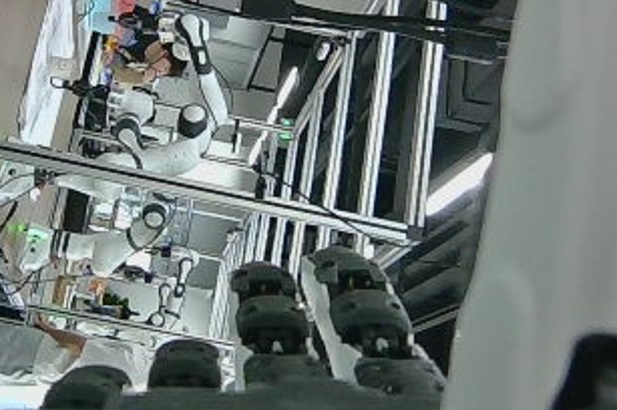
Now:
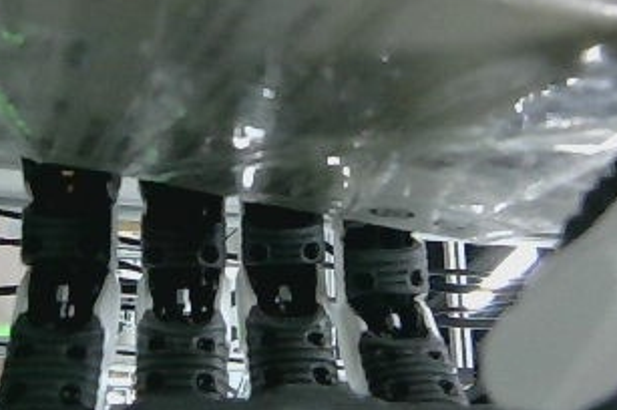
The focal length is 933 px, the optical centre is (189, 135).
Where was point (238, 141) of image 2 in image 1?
out of view
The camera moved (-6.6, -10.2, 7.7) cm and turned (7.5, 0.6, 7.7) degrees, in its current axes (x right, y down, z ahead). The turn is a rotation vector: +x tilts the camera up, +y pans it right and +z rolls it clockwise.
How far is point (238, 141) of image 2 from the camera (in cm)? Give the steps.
In image 1: out of view, so can't triangulate
Depth by eye ≈ 11.7 cm
